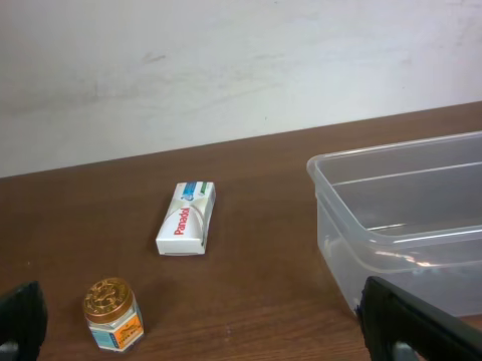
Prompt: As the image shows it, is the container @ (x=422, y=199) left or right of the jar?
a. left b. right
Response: b

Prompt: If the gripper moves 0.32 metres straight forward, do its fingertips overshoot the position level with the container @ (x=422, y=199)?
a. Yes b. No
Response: a

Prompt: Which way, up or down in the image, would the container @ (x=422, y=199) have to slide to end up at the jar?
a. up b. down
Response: b

